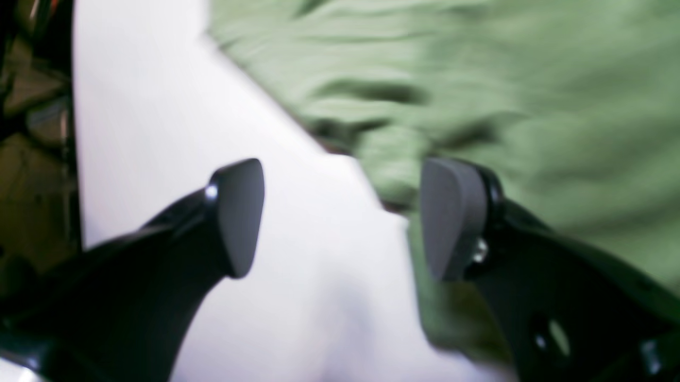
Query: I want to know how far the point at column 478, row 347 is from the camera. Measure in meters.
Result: 0.172 m
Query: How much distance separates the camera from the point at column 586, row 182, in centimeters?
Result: 15.5 cm
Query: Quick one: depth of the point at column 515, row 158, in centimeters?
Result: 16.8 cm
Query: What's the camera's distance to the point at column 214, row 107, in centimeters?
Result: 25.1 cm
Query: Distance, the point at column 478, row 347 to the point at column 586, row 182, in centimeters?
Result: 11.2 cm
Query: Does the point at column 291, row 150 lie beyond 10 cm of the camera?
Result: yes
